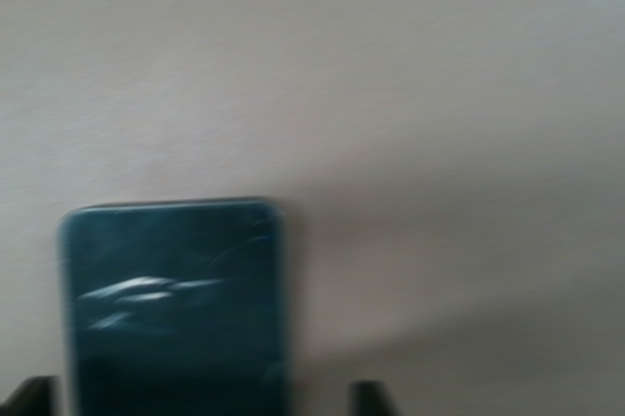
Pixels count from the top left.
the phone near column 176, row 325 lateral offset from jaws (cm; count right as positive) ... -1.1
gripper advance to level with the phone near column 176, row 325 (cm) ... 0.6
